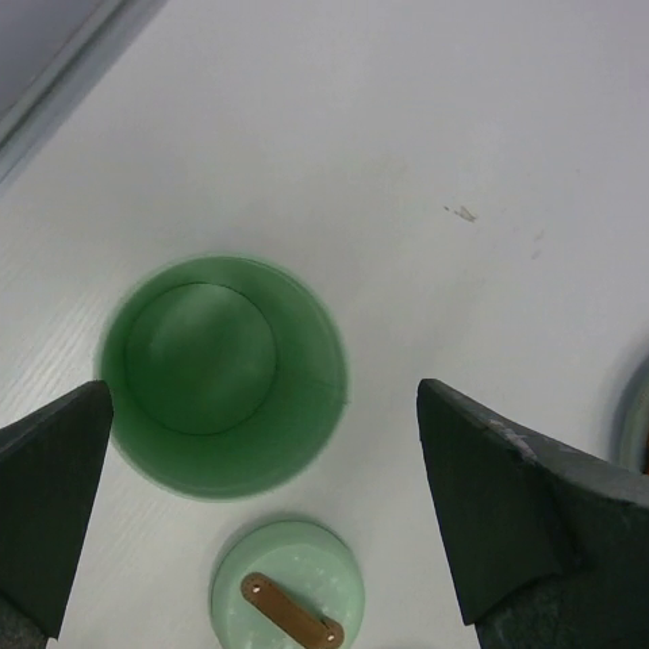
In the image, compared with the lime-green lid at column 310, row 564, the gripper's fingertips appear higher.
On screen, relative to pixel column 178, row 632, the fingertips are higher.
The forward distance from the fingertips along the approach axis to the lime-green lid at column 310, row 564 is 20 mm.
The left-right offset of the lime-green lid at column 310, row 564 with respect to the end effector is 30 mm to the right.
